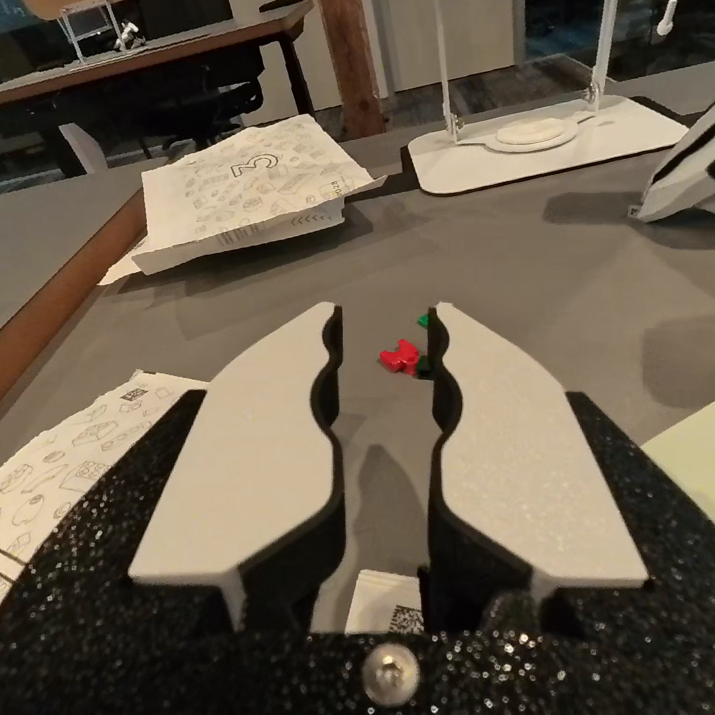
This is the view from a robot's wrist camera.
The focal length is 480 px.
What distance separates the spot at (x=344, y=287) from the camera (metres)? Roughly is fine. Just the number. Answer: 0.32
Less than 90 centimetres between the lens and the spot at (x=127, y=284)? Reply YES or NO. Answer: YES
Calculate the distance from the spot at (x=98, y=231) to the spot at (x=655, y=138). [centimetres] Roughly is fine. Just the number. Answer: 48
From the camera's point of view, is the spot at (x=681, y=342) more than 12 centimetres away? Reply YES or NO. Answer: YES
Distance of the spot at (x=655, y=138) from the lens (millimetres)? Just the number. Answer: 376
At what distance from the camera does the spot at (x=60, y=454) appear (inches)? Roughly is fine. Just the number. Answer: 9
